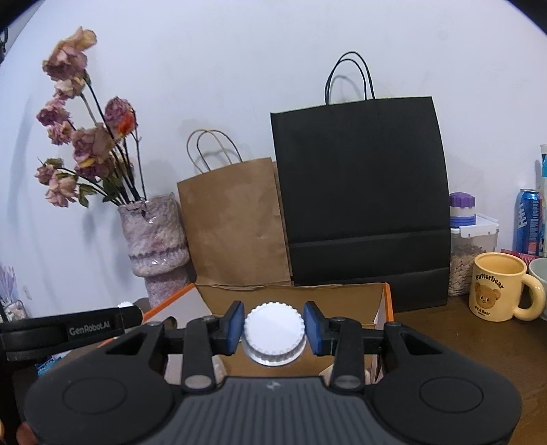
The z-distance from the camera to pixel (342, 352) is 7.2 centimeters.
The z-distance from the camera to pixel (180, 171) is 51.2 centimeters.
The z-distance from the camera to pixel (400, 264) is 34.8 centimeters.
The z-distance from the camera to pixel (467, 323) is 27.9 centimeters.
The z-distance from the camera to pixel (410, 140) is 29.9 centimeters.
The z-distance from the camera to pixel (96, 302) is 72.9 centimeters.
